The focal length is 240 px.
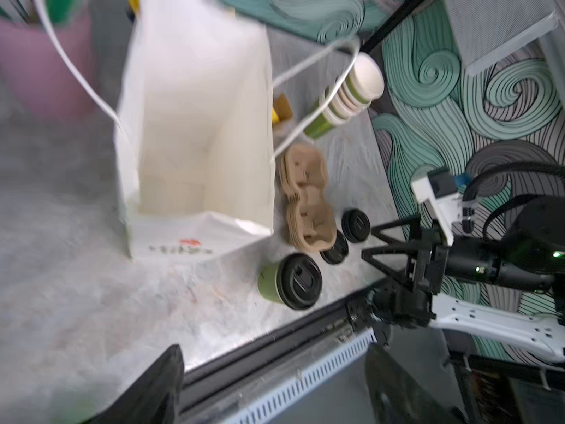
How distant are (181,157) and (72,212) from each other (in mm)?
185

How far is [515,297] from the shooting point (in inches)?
25.43

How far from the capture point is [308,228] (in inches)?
20.99

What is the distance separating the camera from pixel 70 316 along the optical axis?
0.310 metres

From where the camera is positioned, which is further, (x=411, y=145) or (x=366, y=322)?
(x=411, y=145)

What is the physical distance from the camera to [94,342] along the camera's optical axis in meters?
0.317

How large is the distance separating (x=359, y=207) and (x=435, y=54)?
490 mm

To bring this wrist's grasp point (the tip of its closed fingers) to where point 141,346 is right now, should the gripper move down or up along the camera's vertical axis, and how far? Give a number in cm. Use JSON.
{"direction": "down", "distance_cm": 13.5}

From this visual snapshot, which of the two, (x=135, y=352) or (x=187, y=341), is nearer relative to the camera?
(x=135, y=352)

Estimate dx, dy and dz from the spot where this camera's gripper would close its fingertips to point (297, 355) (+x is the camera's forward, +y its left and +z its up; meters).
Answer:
(0.385, -0.033, -0.219)

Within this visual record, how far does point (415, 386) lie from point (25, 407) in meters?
0.436

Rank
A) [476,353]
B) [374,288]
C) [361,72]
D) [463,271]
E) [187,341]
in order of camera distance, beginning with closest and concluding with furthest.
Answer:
[463,271]
[187,341]
[361,72]
[374,288]
[476,353]

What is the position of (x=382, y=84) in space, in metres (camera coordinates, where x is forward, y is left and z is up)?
(0.516, -0.209, 0.251)

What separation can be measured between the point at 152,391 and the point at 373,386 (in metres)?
0.075

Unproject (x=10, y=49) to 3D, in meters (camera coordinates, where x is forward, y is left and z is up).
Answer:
(0.249, 0.291, 0.163)

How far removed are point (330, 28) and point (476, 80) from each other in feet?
1.477

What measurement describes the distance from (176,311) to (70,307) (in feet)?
0.456

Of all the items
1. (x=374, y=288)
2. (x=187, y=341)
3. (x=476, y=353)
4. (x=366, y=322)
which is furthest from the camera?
(x=476, y=353)

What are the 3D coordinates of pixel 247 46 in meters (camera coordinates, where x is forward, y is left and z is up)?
(0.271, 0.040, 0.173)

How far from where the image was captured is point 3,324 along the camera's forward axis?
27.5 cm

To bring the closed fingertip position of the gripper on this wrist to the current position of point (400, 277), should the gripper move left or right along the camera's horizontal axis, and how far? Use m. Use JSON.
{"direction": "right", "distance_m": 0.167}

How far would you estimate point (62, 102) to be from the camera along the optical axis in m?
0.332

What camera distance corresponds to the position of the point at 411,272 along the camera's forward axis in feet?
1.057

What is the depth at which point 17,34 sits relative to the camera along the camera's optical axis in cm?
23.6

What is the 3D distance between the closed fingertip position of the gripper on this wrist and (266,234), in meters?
0.120

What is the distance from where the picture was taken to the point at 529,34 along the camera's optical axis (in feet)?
1.774

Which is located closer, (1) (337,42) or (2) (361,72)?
(2) (361,72)
